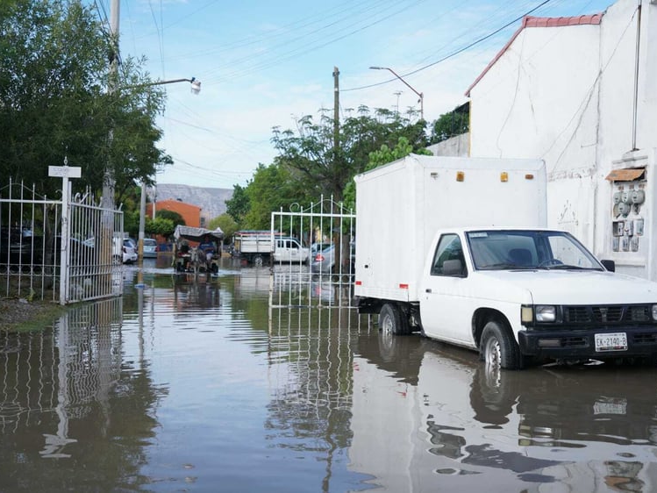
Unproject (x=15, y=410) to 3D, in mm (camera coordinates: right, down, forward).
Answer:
(-2731, 1435, 6994)

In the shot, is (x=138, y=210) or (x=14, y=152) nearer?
(x=14, y=152)

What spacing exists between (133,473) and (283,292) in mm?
20672

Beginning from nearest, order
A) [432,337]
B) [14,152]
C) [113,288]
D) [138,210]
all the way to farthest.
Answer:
[432,337], [14,152], [113,288], [138,210]

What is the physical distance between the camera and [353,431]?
20.9ft

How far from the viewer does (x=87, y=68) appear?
18356mm

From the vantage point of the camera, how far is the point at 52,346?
36.6 feet

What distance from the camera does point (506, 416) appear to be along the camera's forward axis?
689 cm

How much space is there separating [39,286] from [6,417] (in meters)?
13.9

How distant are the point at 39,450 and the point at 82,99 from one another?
14.0 m

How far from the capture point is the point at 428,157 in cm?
1161

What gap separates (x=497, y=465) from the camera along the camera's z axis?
211 inches

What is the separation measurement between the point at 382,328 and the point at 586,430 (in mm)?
6839

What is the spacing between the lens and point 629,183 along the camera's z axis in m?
15.8

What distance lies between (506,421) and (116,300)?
13.9m

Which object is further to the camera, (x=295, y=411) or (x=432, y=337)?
(x=432, y=337)

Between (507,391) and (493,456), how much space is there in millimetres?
2515

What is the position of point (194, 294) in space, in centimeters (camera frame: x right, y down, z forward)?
(-373, 133, 2226)

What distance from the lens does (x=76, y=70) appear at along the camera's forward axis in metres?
18.1

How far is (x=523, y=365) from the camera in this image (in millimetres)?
9102

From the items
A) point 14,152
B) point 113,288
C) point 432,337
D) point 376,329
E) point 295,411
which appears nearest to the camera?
point 295,411

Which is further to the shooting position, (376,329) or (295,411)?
(376,329)

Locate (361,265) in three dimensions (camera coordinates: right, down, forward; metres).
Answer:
(0.58, 0.33, 13.94)
